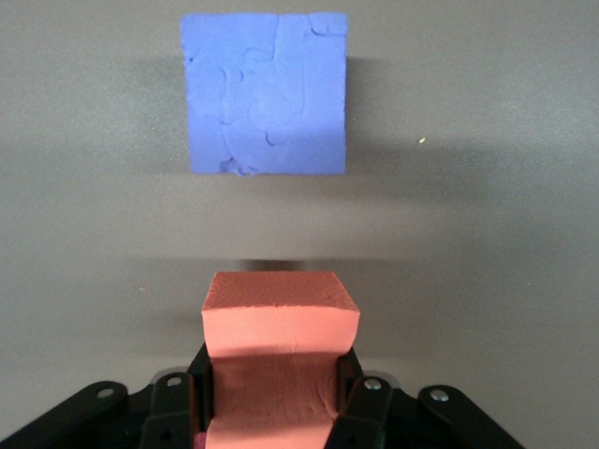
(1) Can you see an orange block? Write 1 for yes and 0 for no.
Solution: 1
